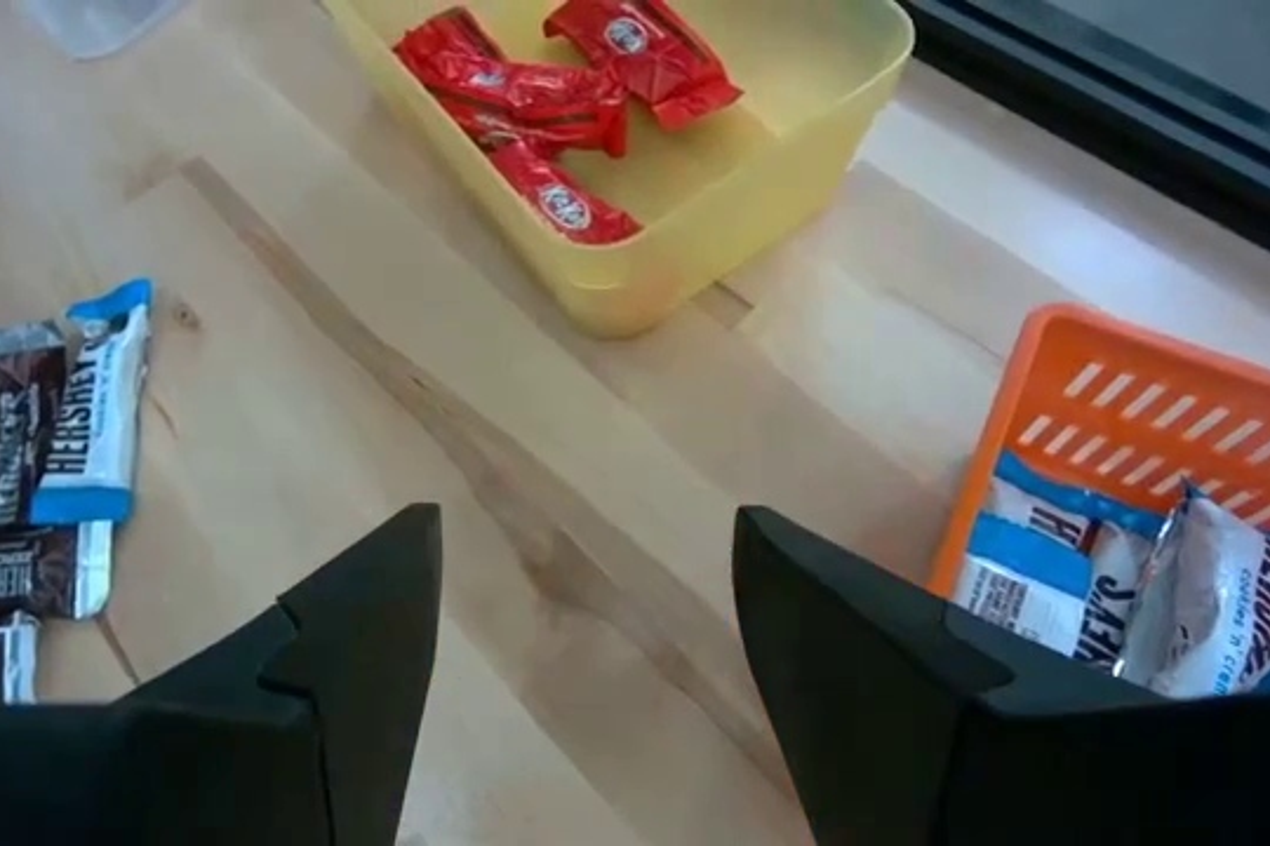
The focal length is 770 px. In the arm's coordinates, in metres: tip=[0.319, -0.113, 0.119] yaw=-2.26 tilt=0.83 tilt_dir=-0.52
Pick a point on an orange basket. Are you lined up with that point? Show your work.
Orange basket: at (1101, 447)
Where the gripper would land if lowered straight down: (646, 671)
Gap right in the picture: about 0.128 m
Gap up in the picture: about 0.054 m
Picture right, in the arm's axes = (cos(yaw), sin(yaw)) = (cos(-2.26), sin(-2.26)) = (-0.636, -0.772)
Picture up, in the arm's axes = (-sin(yaw), cos(yaw)) = (0.772, -0.636)
Move = gap right * picture right + gap up * picture up = 0.128 * (-0.636, -0.772) + 0.054 * (0.772, -0.636) = (-0.040, -0.133) m
Target = tip + move = (0.319, -0.113) + (-0.040, -0.133) = (0.279, -0.246) m
Length of the move = sqrt((-0.040)^2 + (-0.133)^2) = 0.139 m
Lined up (within 0.02 m)? 0.139 >= 0.02, so no
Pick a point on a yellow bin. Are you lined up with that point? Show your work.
Yellow bin: at (817, 130)
Where the gripper would land if lowered straight down: (646, 671)
Gap right in the picture: about 0.058 m
Gap up in the picture: about 0.135 m
Picture right, in the arm's axes = (cos(yaw), sin(yaw)) = (cos(-2.26), sin(-2.26)) = (-0.636, -0.772)
Picture up, in the arm's axes = (-sin(yaw), cos(yaw)) = (0.772, -0.636)
Move = gap right * picture right + gap up * picture up = 0.058 * (-0.636, -0.772) + 0.135 * (0.772, -0.636) = (0.067, -0.131) m
Target = tip + move = (0.319, -0.113) + (0.067, -0.131) = (0.386, -0.244) m
Length of the move = sqrt(0.067^2 + (-0.131)^2) = 0.147 m
Lined up (within 0.02 m)? 0.147 >= 0.02, so no
